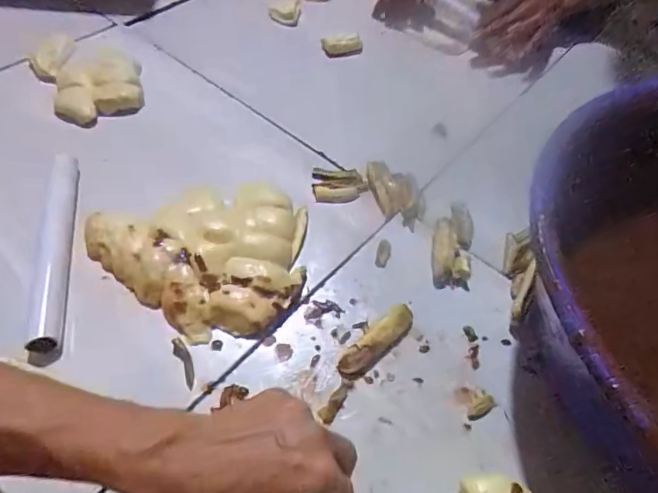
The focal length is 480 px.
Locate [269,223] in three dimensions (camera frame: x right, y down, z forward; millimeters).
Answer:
(-60, -23, 480)

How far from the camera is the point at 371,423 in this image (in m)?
0.389

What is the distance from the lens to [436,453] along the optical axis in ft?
1.240

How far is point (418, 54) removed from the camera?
0.762m

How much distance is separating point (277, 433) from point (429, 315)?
0.705ft

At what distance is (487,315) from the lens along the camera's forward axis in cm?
45.7

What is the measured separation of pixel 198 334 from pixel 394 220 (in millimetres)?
233

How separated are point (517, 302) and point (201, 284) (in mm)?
294

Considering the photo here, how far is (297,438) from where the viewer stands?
285 mm

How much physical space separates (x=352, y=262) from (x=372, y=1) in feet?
1.697

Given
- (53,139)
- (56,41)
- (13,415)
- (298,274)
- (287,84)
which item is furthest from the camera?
(287,84)

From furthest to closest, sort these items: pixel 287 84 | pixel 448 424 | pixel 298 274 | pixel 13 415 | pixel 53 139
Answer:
pixel 287 84, pixel 53 139, pixel 298 274, pixel 448 424, pixel 13 415

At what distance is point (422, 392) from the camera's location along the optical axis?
40.7 cm

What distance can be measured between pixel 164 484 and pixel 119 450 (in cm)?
3.0

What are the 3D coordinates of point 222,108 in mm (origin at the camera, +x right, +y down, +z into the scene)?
(-136, -177, 611)

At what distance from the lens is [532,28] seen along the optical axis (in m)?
0.678

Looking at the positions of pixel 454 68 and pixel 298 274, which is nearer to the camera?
pixel 298 274

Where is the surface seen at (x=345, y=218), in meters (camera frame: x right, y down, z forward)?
(0.018, -0.030, 0.518)

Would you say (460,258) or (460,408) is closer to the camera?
(460,408)

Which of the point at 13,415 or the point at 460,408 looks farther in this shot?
the point at 460,408

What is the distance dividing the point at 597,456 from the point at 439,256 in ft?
0.697

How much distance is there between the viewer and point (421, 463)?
0.374m

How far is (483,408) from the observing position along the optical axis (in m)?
0.402
